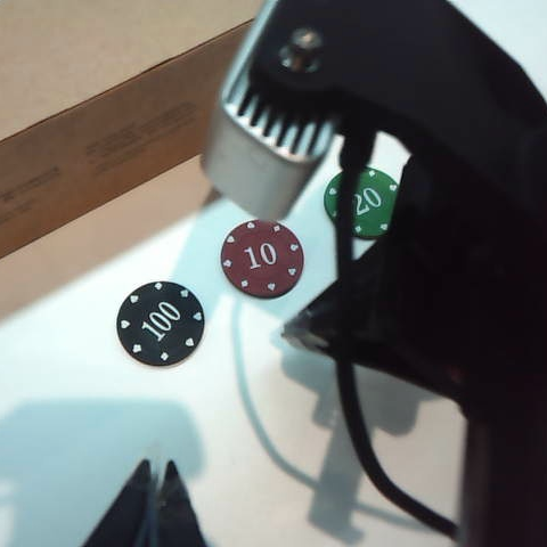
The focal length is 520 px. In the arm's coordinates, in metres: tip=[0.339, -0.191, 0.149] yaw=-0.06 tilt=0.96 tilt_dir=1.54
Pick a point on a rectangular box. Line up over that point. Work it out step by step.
Rectangular box: at (3, 148)
Going straight down, the gripper lands at: (191, 506)
Offset right in the image ~ -0.066 m
Offset up in the image ~ 0.113 m
Image right, in the arm's axes = (cos(yaw), sin(yaw)) = (cos(-0.06), sin(-0.06)) = (0.998, -0.060)
Image up, in the arm's axes = (-sin(yaw), cos(yaw)) = (0.060, 0.998)
Move = offset right * image right + offset up * image up = -0.066 * (0.998, -0.060) + 0.113 * (0.060, 0.998) = (-0.059, 0.117) m
Goal = tip + move = (0.339, -0.191) + (-0.059, 0.117) = (0.280, -0.074) m
Length of the move = sqrt((-0.059)**2 + 0.117**2) = 0.131 m
Lined up before moving (within 0.02 m)? 0.131 >= 0.02, so no
